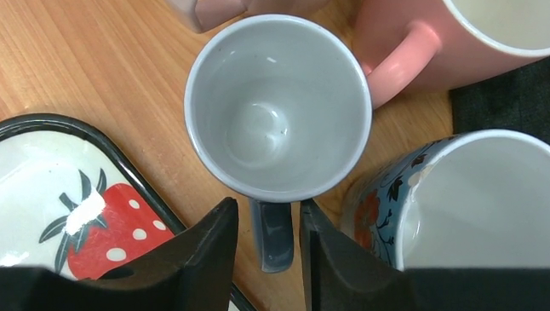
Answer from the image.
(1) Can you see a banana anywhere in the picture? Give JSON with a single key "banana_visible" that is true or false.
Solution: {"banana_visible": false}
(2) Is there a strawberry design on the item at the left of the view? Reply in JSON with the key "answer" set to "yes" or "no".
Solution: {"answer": "yes"}
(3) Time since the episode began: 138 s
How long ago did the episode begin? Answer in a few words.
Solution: 138 seconds ago
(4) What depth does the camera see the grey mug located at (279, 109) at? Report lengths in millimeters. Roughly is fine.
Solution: 165
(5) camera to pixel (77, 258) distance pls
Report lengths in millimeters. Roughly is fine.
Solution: 193
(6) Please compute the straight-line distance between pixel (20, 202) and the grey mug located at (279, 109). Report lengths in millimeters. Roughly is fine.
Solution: 143
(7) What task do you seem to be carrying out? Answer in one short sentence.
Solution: Grasping a cup by its handle, or letting go of it, on a wooden surface.
